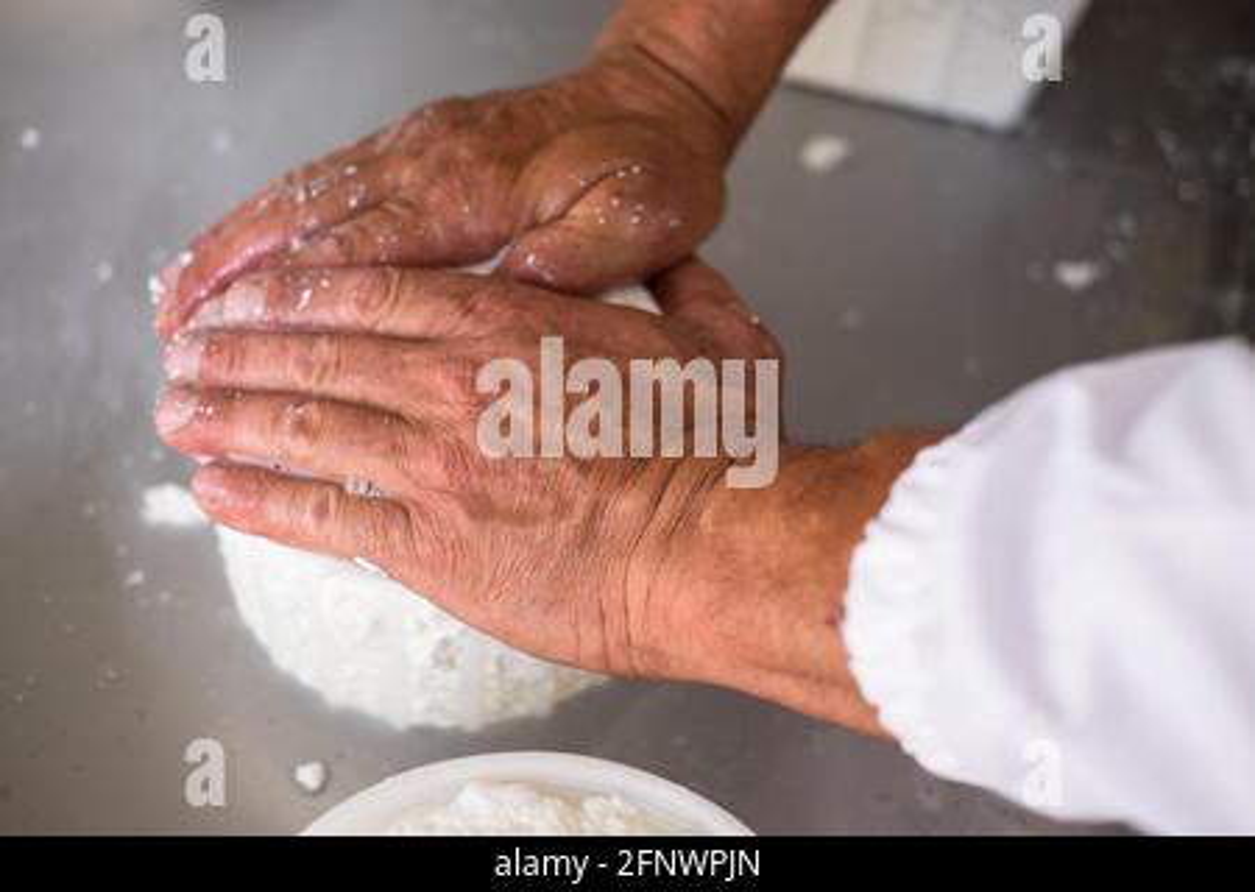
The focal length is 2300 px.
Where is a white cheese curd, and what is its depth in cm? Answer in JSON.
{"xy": [383, 642], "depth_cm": 67.5}
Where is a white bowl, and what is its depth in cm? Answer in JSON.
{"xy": [522, 770], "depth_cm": 63.4}
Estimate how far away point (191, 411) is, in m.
0.643
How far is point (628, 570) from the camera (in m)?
0.608
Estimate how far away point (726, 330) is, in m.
0.688
